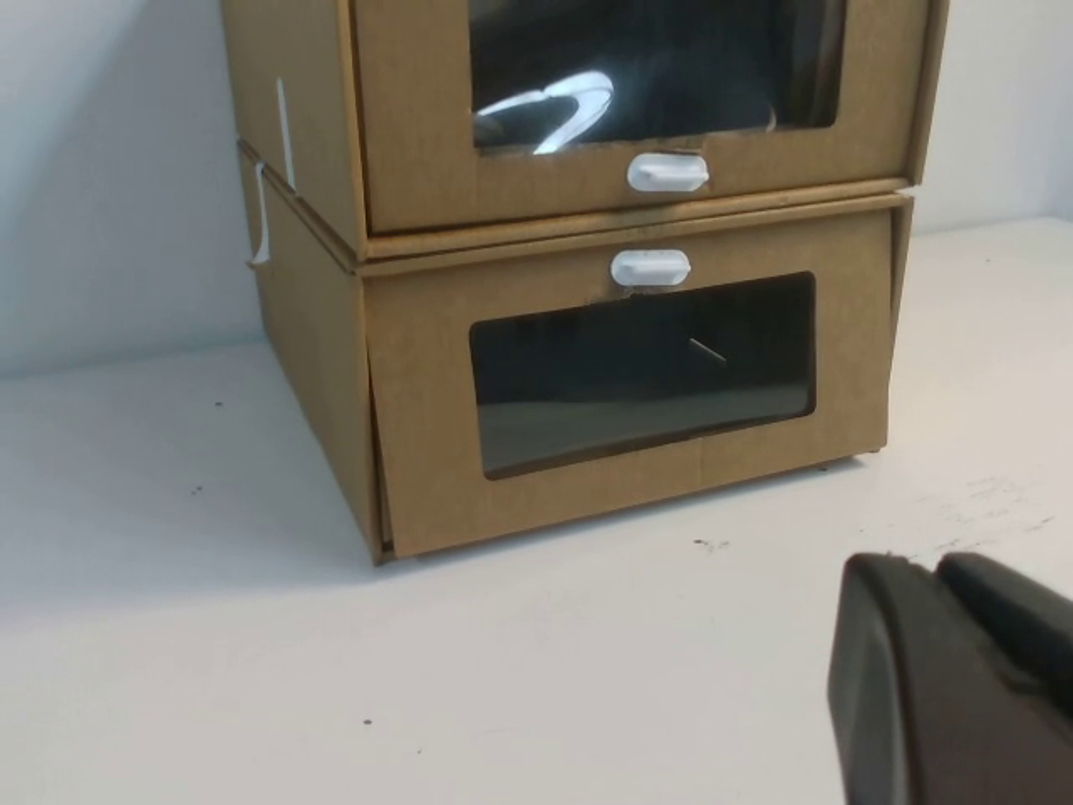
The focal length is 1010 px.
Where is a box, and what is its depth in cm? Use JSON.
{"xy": [456, 448], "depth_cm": 44.9}
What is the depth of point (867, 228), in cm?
48.2
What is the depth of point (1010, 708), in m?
0.083
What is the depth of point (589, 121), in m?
0.423
